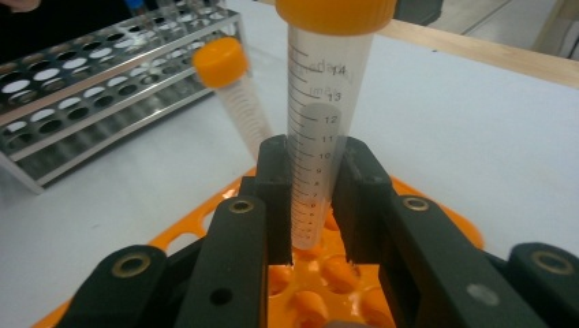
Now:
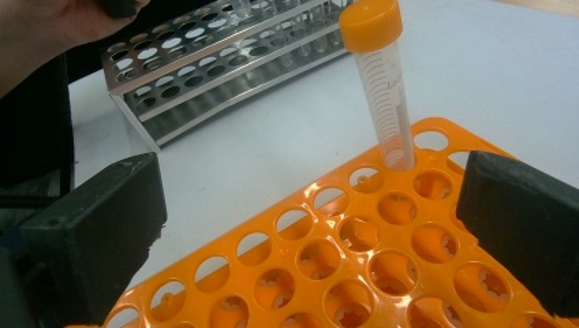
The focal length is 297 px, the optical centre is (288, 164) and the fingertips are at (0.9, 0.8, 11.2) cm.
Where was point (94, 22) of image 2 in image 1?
out of view
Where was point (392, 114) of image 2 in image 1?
[260, 136]
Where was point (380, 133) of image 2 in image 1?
[254, 153]
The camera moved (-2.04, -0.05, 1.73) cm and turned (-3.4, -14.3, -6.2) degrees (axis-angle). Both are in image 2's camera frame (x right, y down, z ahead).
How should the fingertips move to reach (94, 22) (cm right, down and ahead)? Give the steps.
Match in image 1: out of view, so can't triangulate
Depth by eye ≈ 25.6 cm
Right of the camera ≈ -16.9 cm
Down from the camera ≈ -12.4 cm
From the fingertips = (right, down, depth) − fingertips = (-16.9, -12.4, 25.6) − (0.9, 0.8, 11.2) = (-17.8, -13.2, 14.4) cm
Between the fingers? no
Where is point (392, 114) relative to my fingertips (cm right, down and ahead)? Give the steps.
Match in image 1: (260, 136)
Lens distortion: small
Corrected for the turn = (260, 136) rotated by (3.4, 14.3, 6.2) degrees = (339, 119)
Shift in x = 339 − 392 = -53 px
Pixels from centre = 339 − 288 = 51 px
Depth = (focal length × move right − pixels from centre × move ahead) ÷ shift = (297 × (-2.04) − 51 × 1.73) ÷ (-53) = (-605.88 − 88.23) ÷ (-53) = -694.11 ÷ (-53) = 13.1 cm
Right of the camera = (x − centre x) × depth ÷ focal length = (392 − 288) × 13.1 ÷ 297 = 4.6 cm
Down from the camera = (y − centre y) × depth ÷ focal length = (114 − 164) × 13.1 ÷ 297 = -2.2 cm
From the fingertips = (right, down, depth) − fingertips = (4.6, -2.2, 13.1) − (0.9, 0.8, 11.2) = (3.7, -3.0, 1.9) cm
Between the fingers? no
